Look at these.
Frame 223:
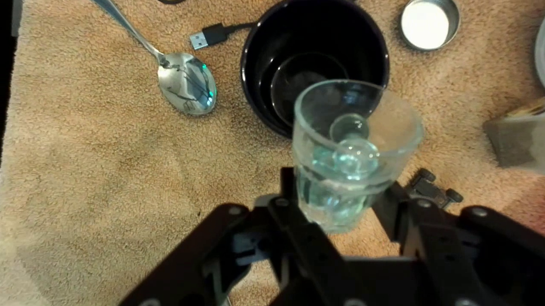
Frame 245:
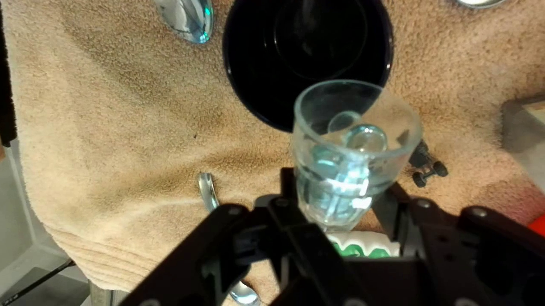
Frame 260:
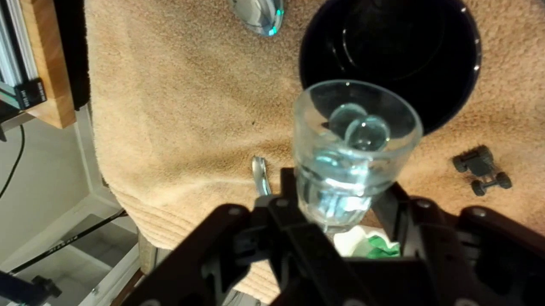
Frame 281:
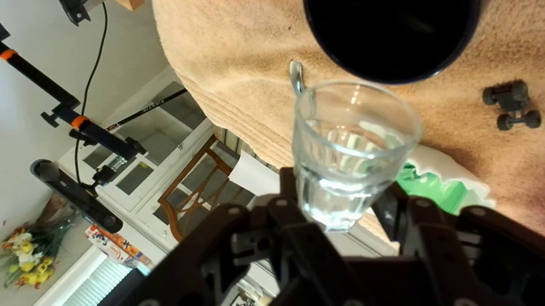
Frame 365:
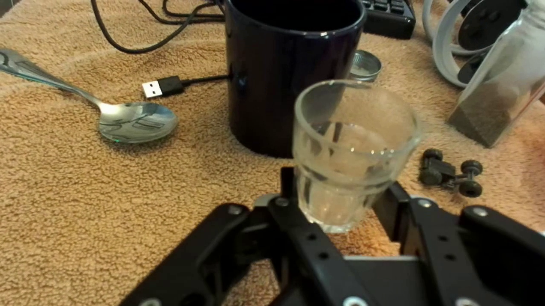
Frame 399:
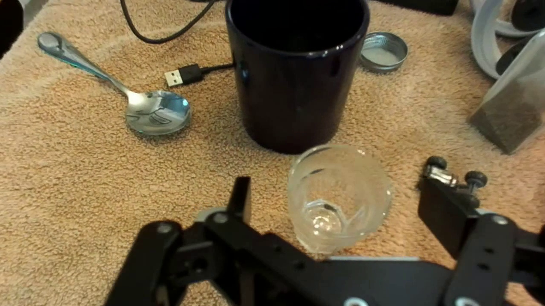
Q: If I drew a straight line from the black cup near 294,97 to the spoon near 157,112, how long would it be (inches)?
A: Straight line: 4.3 inches.
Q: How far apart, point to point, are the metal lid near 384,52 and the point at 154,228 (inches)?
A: My estimate is 10.2 inches.
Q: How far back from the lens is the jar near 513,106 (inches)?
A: That's 8.5 inches.
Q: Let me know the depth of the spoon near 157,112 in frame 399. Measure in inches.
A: Approximately 9.2 inches.
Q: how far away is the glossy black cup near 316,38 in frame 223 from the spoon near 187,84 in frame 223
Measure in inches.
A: 4.2 inches or so.
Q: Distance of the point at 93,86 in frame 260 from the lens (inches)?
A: About 14.5 inches from the camera.
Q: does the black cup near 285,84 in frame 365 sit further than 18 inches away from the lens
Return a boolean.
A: false
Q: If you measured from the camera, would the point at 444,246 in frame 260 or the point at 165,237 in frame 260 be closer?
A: Closer: the point at 444,246 in frame 260
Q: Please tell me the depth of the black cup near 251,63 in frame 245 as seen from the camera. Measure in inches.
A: 7.5 inches or so.
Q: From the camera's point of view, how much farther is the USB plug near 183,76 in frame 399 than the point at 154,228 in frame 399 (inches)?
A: Approximately 6.5 inches.
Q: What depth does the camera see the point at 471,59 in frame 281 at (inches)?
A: 8.8 inches, roughly.
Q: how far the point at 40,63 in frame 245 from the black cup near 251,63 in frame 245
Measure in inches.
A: I get 9.2 inches.
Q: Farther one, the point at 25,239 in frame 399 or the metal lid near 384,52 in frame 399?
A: That's the metal lid near 384,52 in frame 399.
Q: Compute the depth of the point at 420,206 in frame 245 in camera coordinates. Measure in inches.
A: Estimated at 4.8 inches.
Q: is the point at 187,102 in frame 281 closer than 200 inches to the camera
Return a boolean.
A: true
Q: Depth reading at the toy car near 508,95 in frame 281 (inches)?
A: Depth: 8.6 inches.
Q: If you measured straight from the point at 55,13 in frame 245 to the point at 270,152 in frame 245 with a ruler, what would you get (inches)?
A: Somewhere around 8.6 inches.
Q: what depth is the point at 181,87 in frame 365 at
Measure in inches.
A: About 10.1 inches.
